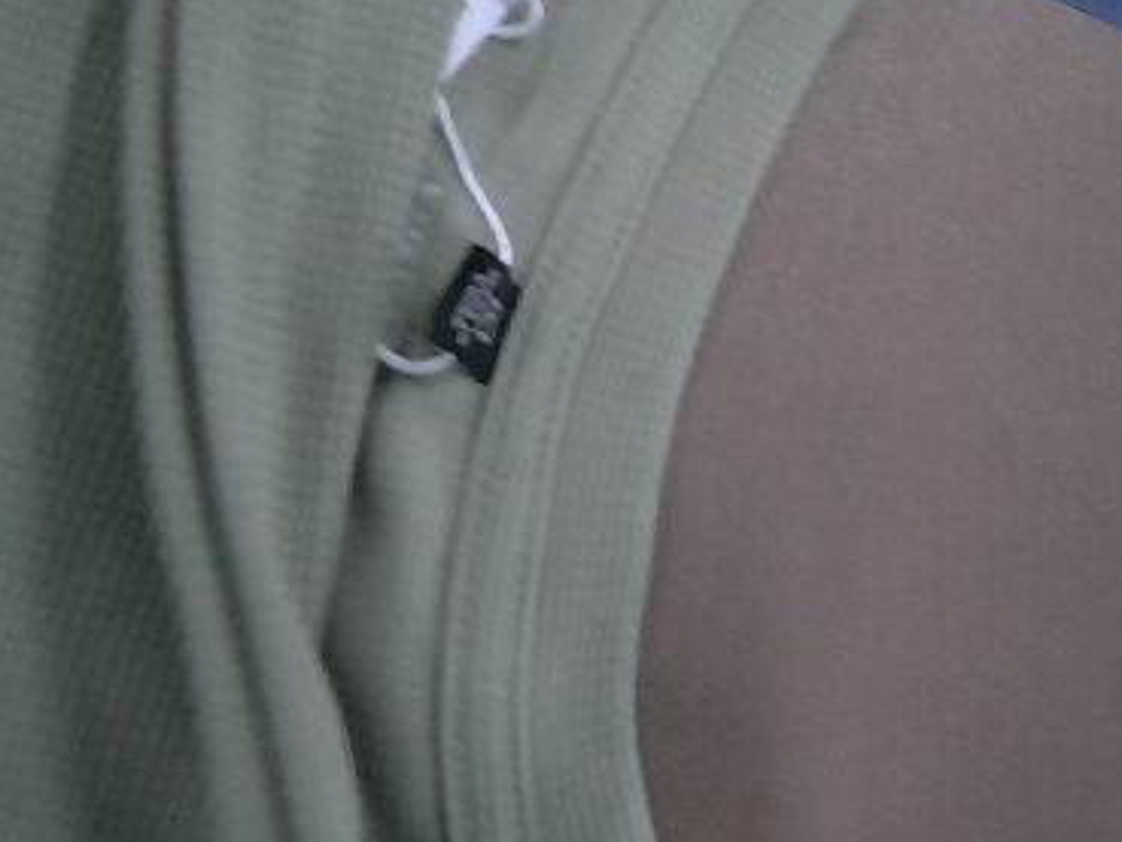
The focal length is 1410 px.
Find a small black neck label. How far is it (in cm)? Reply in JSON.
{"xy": [478, 305], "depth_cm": 18.5}
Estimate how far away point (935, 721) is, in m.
0.204
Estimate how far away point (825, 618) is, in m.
0.201
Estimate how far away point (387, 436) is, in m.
0.180
